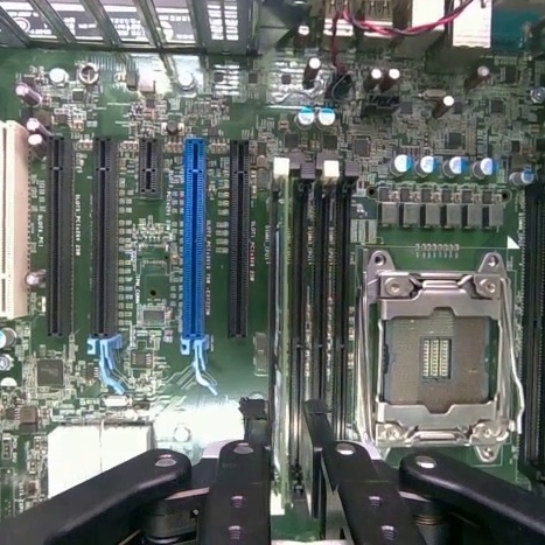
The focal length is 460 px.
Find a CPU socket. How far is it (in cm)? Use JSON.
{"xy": [442, 378], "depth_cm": 22.0}
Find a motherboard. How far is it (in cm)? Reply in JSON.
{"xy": [188, 236], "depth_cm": 21.1}
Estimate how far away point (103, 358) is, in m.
0.201
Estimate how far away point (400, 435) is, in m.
0.219
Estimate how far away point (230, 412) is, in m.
0.217
